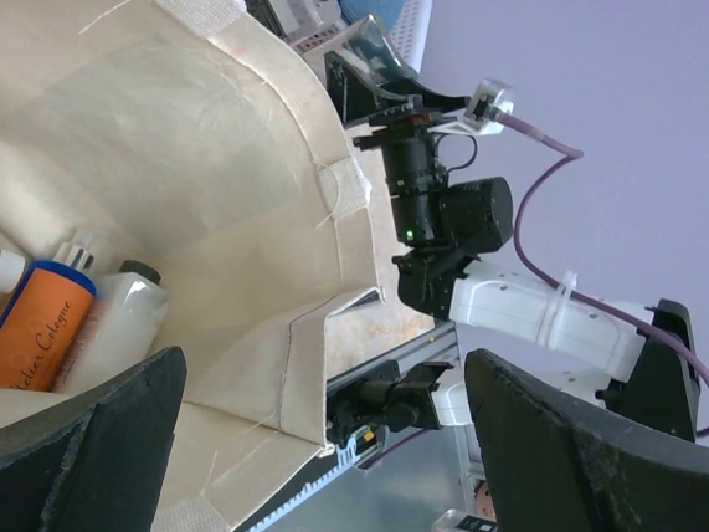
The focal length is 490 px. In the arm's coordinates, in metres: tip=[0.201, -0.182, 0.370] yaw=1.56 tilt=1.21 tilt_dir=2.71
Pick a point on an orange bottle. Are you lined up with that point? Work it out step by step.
Orange bottle: at (22, 354)
Where the gripper would land if it went straight down: (36, 368)
Gap right in the image ≈ -0.010 m
Gap up in the image ≈ 0.010 m
Image right, in the arm's axes = (cos(yaw), sin(yaw)) = (cos(1.56), sin(1.56)) = (0.011, 1.000)
Image up, in the arm's axes = (-sin(yaw), cos(yaw)) = (-1.000, 0.011)
Move = gap right × image right + gap up × image up = -0.010 × (0.011, 1.000) + 0.010 × (-1.000, 0.011) = (-0.010, -0.010) m
Target = tip + move = (0.201, -0.182) + (-0.010, -0.010) = (0.191, -0.192) m
Distance to move = √((-0.010)² + (-0.010)²) = 0.014 m
Lined up (within 0.02 m)? 0.014 < 0.02, so yes
